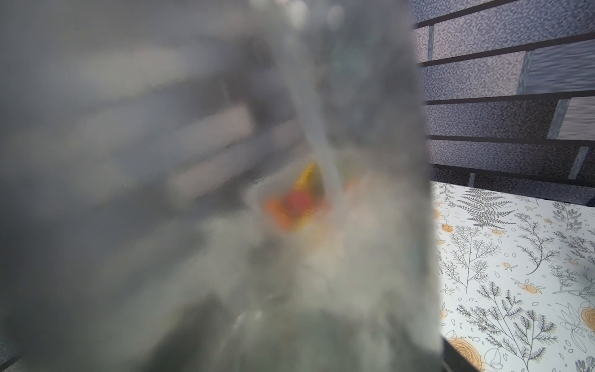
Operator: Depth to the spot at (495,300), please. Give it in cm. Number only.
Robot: 31
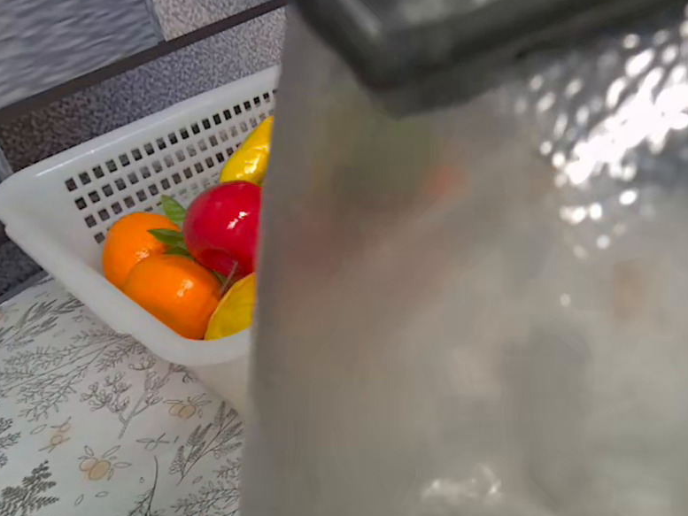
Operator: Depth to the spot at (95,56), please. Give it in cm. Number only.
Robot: 60
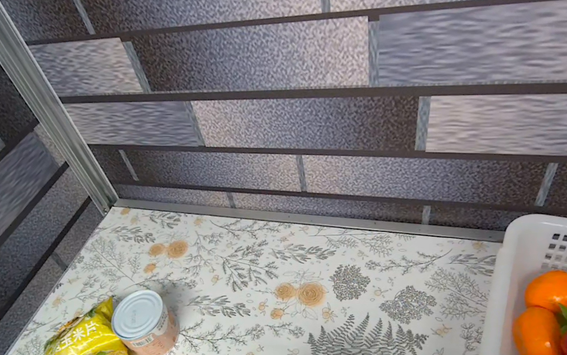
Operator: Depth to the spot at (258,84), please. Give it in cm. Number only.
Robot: 60
